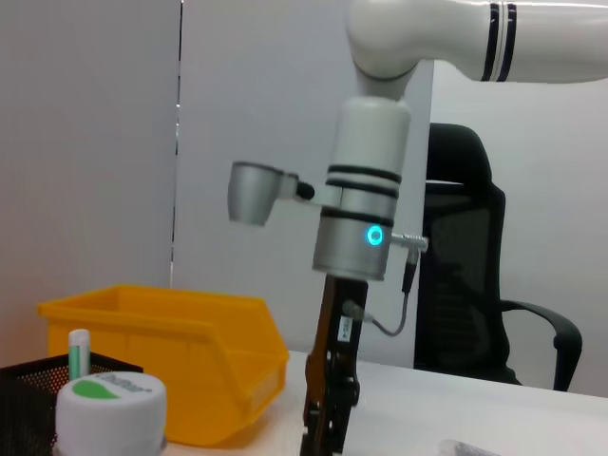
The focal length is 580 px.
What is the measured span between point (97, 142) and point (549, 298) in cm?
227.6

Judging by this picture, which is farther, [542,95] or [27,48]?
[542,95]

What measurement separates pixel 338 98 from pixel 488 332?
117.8 cm

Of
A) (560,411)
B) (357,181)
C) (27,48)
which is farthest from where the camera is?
(560,411)

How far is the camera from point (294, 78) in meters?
0.891

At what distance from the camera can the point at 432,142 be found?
183.4 centimetres

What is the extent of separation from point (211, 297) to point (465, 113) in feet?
7.104

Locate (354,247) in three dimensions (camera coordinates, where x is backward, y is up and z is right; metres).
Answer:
(-0.457, -0.014, 0.045)

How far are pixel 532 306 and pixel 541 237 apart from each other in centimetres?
92.2

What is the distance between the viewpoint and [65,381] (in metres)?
0.441

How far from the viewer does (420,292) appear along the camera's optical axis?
1867 millimetres

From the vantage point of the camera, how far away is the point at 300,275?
2.958 ft

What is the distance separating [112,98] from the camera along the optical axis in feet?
2.494

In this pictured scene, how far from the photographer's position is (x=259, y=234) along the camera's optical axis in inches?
36.06

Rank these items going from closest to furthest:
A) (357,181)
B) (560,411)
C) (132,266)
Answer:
(357,181)
(560,411)
(132,266)

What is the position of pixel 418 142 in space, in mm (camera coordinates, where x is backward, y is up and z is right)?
(-851, 130, 178)

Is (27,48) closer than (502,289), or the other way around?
(27,48)

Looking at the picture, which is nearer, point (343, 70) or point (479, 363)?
point (343, 70)

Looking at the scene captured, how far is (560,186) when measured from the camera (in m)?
2.479

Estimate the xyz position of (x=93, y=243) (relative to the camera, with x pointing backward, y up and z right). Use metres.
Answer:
(-0.729, -0.017, -0.256)

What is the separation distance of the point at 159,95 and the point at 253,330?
16.93 inches

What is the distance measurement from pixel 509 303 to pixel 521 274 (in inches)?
32.69

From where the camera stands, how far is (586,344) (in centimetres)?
250.7
